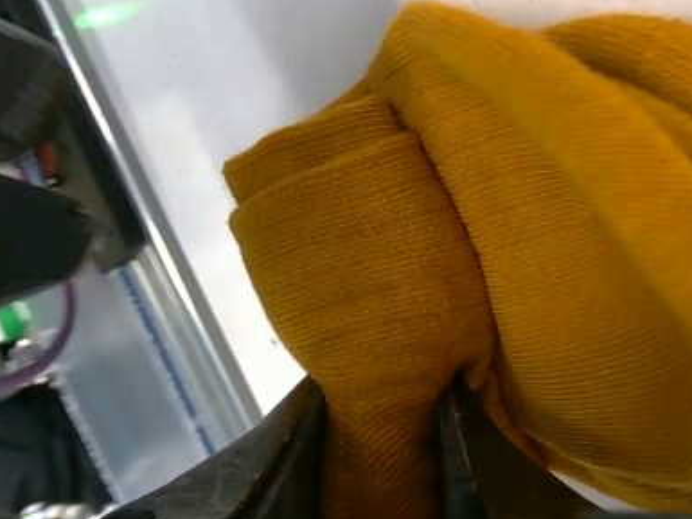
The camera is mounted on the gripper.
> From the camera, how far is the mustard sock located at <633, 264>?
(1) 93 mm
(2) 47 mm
(1)
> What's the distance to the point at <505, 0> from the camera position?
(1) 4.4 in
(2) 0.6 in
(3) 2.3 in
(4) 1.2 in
(1)
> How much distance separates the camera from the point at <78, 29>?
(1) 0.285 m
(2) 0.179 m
(1)
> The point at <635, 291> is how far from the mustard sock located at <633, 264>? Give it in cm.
0.4 cm
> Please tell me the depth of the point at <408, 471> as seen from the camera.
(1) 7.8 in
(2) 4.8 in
(2)
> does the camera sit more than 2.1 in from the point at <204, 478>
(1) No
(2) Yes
(2)
